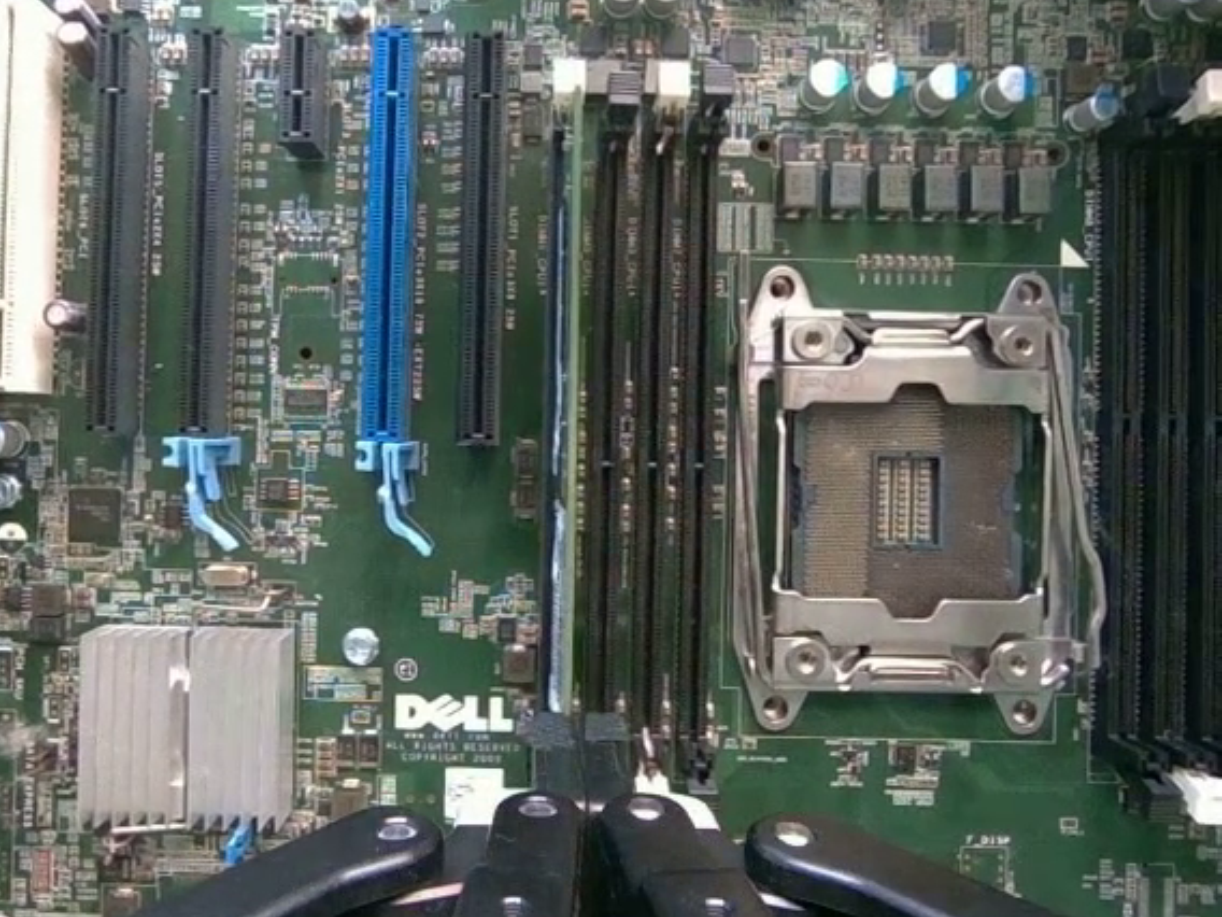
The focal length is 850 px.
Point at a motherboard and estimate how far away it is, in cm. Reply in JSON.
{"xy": [439, 334], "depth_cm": 19.2}
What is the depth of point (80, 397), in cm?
19.3
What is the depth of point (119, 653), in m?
0.18
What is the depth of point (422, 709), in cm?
19.0
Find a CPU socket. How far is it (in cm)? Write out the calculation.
Location: (908, 485)
Edges: (914, 692), (921, 313)
Span in the image = sqrt((921 - 914)^2 + (692 - 313)^2) = 379 px
Physical span ≈ 8.4 cm
Distance = focal length * physical span / span in the image = 850 * 8.4 / 379 = 18.8 cm
